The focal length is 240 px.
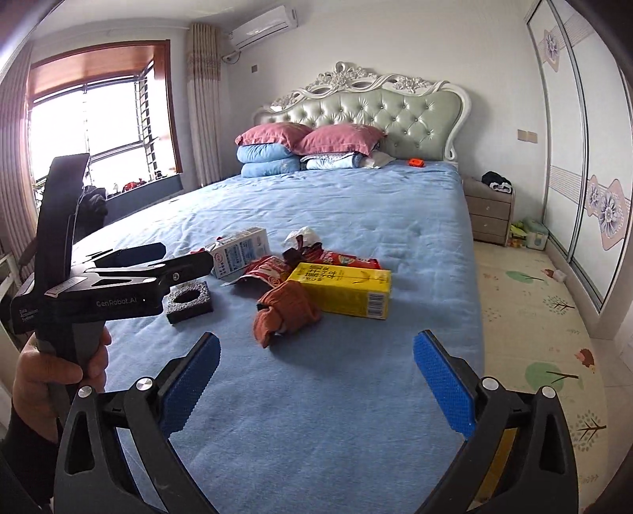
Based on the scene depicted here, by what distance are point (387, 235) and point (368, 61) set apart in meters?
2.016

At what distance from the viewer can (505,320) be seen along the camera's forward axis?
82.6 cm

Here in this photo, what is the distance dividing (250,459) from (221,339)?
0.481 feet

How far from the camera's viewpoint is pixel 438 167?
4.402 ft

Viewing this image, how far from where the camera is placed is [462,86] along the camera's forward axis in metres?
1.262

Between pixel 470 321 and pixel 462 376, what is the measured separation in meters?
0.222

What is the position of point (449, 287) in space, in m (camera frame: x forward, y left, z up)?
(0.305, -0.190, -0.030)

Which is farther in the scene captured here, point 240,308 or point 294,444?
point 240,308

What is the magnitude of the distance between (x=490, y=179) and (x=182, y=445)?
2.005 m

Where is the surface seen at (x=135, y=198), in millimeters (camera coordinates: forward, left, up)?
(1702, 1632, 612)

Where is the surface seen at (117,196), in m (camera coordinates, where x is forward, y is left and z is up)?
(1.557, 1.743, 0.617)

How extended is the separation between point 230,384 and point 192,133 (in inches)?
101.60

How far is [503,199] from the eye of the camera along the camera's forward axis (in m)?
1.264

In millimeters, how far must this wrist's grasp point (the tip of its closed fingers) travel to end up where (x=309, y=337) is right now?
125

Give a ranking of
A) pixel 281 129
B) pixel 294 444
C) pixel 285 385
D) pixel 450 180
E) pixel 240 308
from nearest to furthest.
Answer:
1. pixel 294 444
2. pixel 285 385
3. pixel 240 308
4. pixel 450 180
5. pixel 281 129

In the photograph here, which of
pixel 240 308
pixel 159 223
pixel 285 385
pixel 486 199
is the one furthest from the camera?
pixel 486 199

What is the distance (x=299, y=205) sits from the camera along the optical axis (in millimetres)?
774

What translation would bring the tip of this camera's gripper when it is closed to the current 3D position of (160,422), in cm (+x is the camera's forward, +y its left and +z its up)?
(-7.6, 5.0, -1.3)

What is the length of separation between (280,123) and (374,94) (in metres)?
0.829

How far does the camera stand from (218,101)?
2075 millimetres

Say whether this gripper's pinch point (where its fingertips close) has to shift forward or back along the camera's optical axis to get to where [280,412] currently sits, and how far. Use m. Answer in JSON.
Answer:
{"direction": "forward", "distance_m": 0.040}

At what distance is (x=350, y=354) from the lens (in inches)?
8.77

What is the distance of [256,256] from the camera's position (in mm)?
419

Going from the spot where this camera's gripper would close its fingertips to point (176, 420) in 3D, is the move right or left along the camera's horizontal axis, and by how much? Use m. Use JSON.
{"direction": "left", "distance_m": 0.049}

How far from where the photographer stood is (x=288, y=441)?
14.5 centimetres

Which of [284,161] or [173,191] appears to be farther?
[173,191]

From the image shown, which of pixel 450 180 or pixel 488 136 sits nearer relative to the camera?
pixel 450 180
